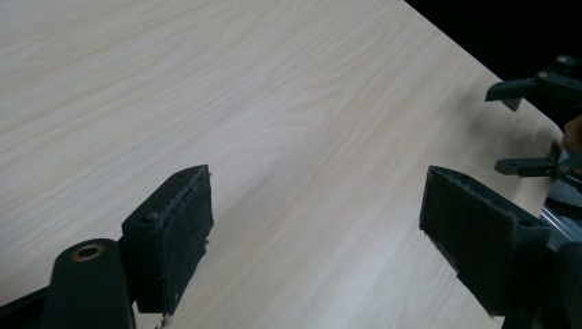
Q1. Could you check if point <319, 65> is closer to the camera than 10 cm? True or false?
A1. false

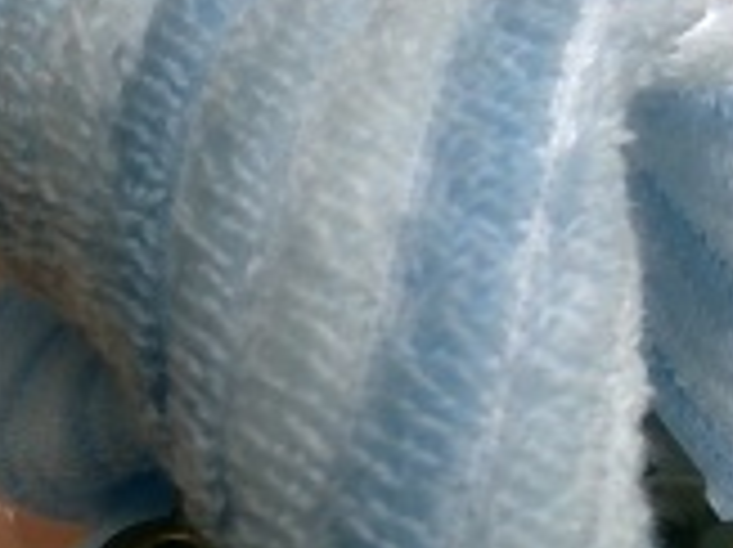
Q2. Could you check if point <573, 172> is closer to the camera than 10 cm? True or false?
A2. true

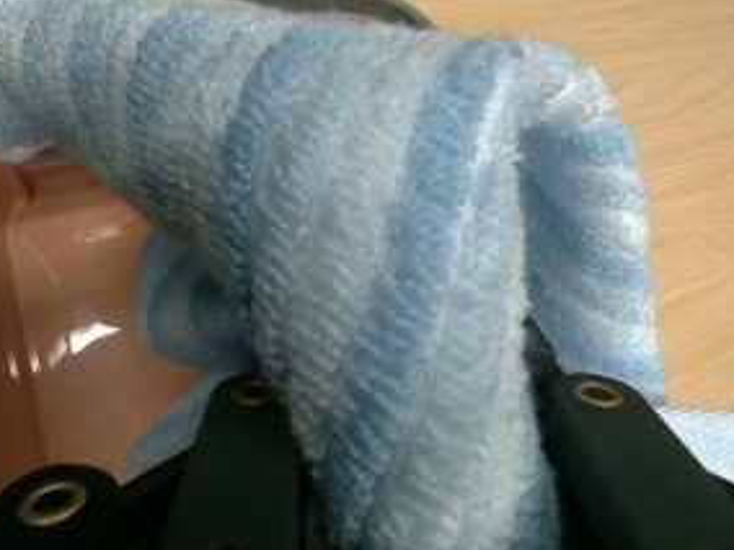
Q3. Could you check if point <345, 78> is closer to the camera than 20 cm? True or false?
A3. true

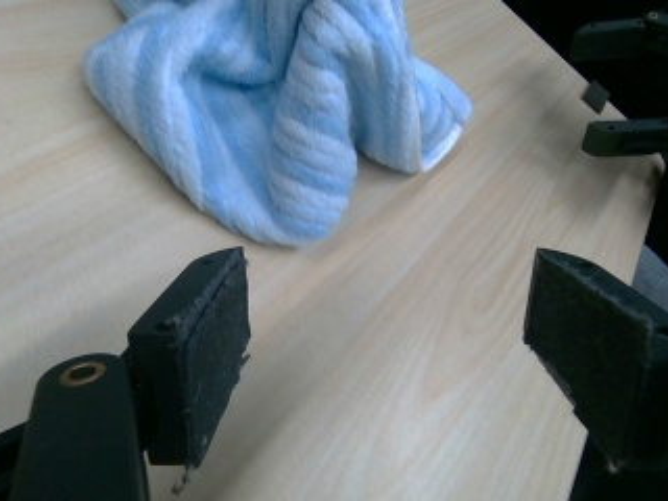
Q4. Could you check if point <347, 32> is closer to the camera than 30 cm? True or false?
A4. true

